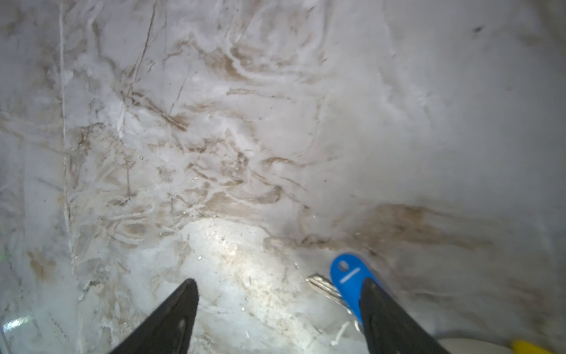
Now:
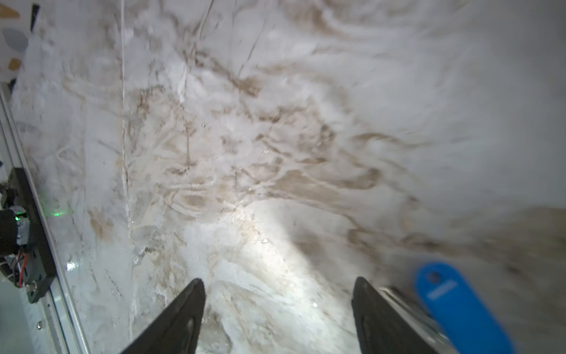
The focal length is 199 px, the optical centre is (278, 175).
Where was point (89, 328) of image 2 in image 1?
out of view
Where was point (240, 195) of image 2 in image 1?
[177, 219]
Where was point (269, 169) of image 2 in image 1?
[199, 193]
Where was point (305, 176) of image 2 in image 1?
[228, 196]
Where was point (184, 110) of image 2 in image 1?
[123, 145]
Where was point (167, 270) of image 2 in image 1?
[112, 301]
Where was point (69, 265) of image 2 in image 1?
[6, 314]
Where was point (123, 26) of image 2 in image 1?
[62, 68]
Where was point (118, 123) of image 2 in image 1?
[59, 160]
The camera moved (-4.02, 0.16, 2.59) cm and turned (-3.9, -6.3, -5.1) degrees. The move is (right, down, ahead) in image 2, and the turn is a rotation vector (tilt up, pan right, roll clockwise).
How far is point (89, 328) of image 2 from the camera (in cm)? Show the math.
In image 1: out of view, so can't triangulate
Depth by eye ≈ 23.4 cm
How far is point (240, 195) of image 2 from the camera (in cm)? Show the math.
In image 1: (177, 219)
Lens distortion: small
With the camera's turn undone = (177, 219) rotated by (3.9, 6.3, 5.1) degrees = (201, 196)
Parallax in x = 201 - 240 = -39 px
Pixels from centre = 201 - 278 = -77 px
Depth = (focal length · move right - pixels from centre · move ahead) / parallax = (199 · (-4.02) - (-77) · 2.59) / (-39) = (-799.98 - (-199.43)) / (-39) = -600.55 / (-39) = 15.4 cm
